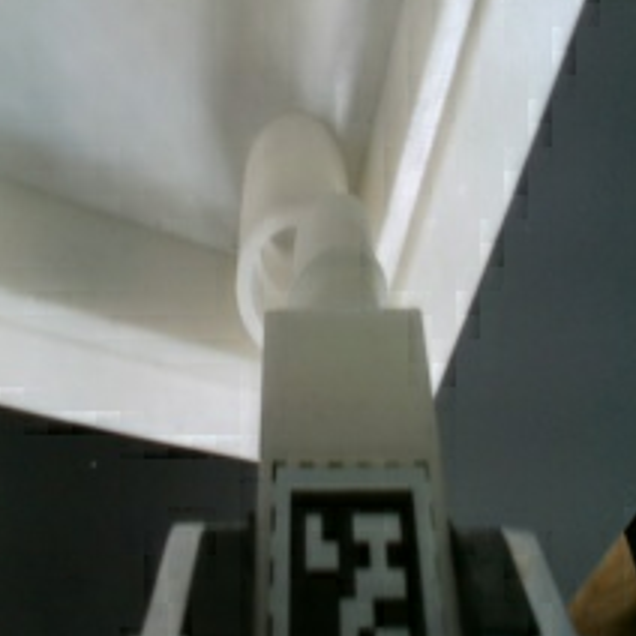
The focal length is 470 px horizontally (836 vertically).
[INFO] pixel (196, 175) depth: 14.6 cm
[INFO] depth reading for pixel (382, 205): 12.8 cm
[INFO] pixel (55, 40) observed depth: 12.7 cm
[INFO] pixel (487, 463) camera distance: 21.6 cm
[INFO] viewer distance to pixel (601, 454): 21.9 cm
